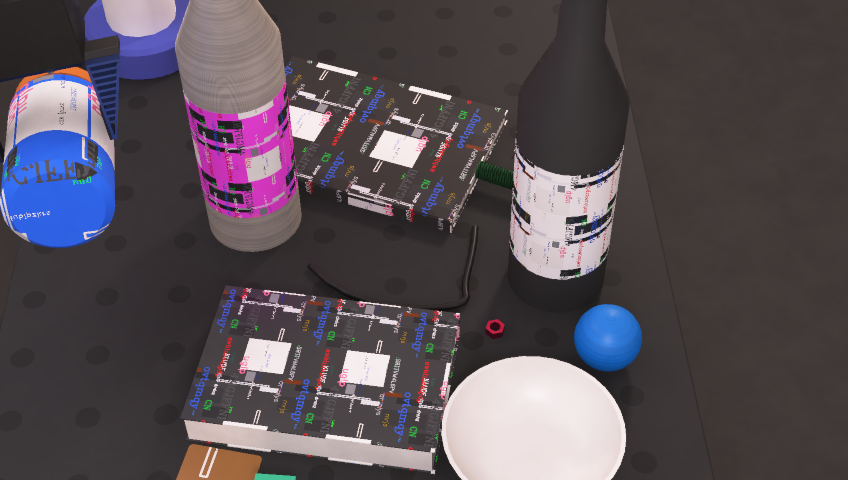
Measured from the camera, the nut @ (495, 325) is 982 mm away.
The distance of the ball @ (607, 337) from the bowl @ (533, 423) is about 81 mm.
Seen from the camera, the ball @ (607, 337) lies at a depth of 921 mm.
